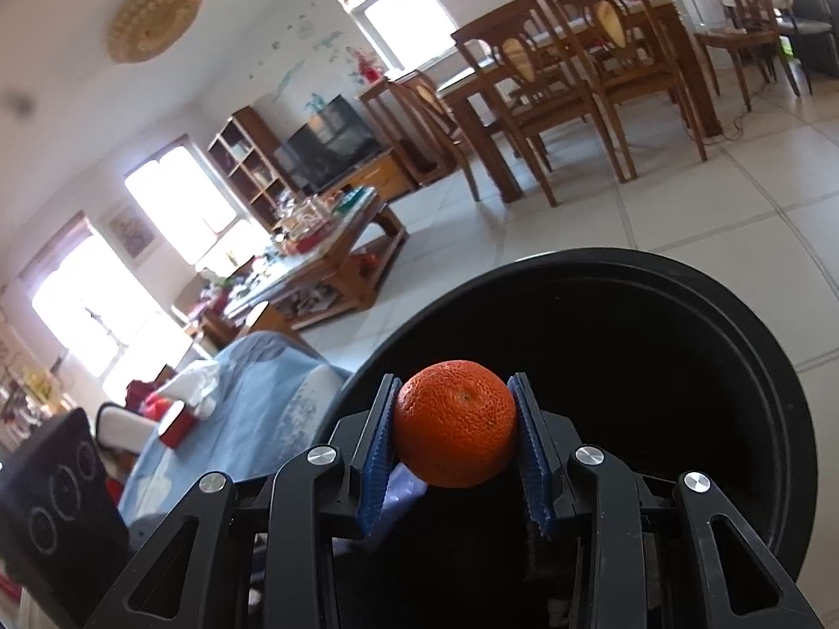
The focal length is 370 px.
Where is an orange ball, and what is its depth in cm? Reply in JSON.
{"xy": [455, 412], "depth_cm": 10.5}
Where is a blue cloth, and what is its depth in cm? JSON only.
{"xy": [274, 394], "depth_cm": 36.5}
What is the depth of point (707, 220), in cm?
122.6
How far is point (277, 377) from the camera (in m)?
0.389
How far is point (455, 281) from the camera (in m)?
1.970
